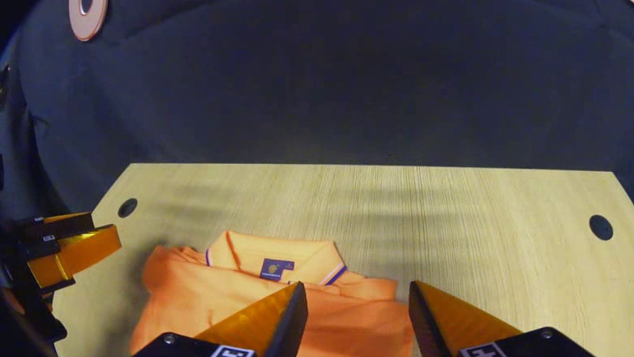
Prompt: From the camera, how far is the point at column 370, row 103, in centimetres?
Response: Maybe 29.5 centimetres.

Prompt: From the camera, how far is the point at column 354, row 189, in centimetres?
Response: Maybe 35.5 centimetres.

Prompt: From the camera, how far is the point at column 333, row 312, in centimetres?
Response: Maybe 22.6 centimetres.

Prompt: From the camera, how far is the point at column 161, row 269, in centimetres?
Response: Maybe 28.9 centimetres.

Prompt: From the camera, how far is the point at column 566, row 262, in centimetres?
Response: Maybe 18.5 centimetres.

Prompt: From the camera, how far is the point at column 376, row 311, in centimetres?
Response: Maybe 21.7 centimetres.

